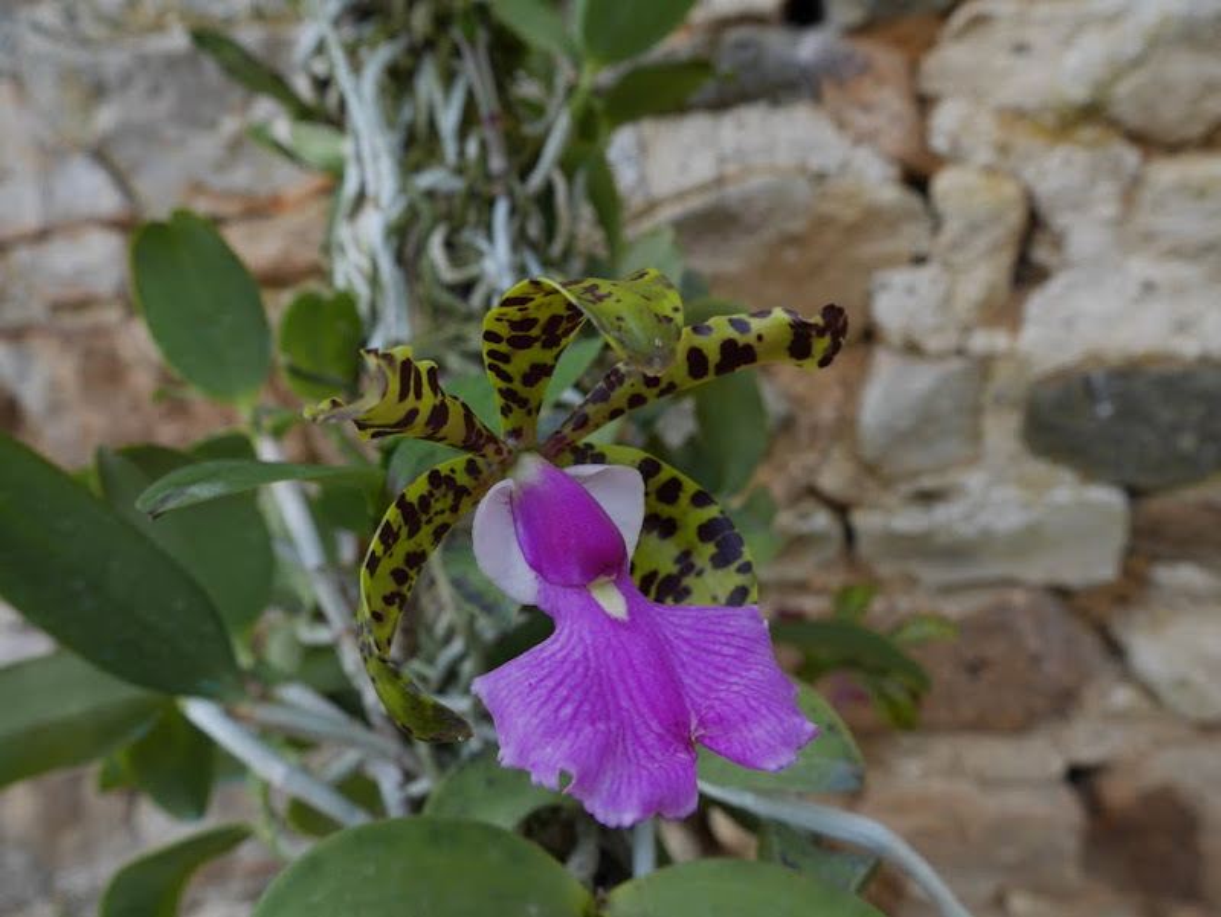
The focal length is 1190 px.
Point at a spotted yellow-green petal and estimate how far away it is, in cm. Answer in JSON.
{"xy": [708, 363], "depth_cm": 19.7}
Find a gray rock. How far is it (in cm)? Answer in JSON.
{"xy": [998, 534], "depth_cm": 52.5}
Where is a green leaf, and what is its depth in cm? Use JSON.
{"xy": [240, 481], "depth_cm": 17.9}
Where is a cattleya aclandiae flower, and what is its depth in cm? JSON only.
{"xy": [592, 550], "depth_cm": 19.6}
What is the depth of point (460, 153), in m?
0.312
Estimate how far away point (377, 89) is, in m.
0.306
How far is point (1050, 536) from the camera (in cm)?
52.1
